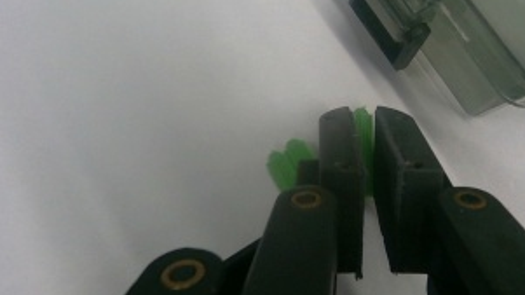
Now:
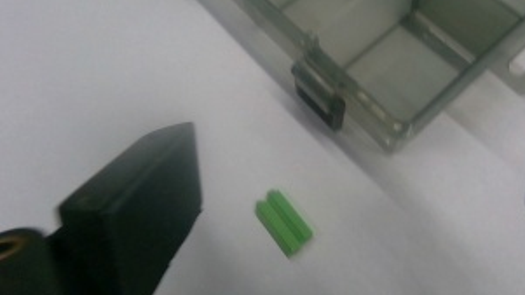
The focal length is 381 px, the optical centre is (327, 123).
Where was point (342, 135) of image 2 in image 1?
[405, 76]
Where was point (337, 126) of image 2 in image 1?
[402, 63]
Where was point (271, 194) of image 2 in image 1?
[291, 145]
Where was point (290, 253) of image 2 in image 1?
hidden
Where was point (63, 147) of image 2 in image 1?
[19, 30]
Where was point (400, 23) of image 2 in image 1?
out of view
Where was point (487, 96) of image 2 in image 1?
out of view
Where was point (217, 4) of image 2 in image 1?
out of view
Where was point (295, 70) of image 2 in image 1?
out of view
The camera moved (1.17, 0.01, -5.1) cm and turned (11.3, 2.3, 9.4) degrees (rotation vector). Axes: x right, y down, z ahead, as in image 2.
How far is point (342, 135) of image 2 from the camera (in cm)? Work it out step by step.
Same point in image 1: (405, 76)
Lens distortion: small
With the camera's turn undone = (405, 76) rotated by (-11.3, -2.3, -9.4) degrees = (386, 140)
Parallax in x = 386 - 342 = 44 px
Pixels from centre = 386 - 327 = 59 px
Depth = (focal length * move right - pixels from centre * move ahead) / parallax = (381 * 1.17 - 59 * (-5.1)) / 44 = (445.77 - (-300.9)) / 44 = 746.67 / 44 = 17.0 cm
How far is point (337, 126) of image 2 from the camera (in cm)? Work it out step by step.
Same point in image 1: (402, 63)
Lens distortion: small
With the camera's turn undone = (402, 63) rotated by (-11.3, -2.3, -9.4) degrees = (381, 129)
Parallax in x = 381 - 337 = 44 px
Pixels from centre = 381 - 327 = 54 px
Depth = (focal length * move right - pixels from centre * move ahead) / parallax = (381 * 1.17 - 54 * (-5.1)) / 44 = (445.77 - (-275.4)) / 44 = 721.17 / 44 = 16.4 cm
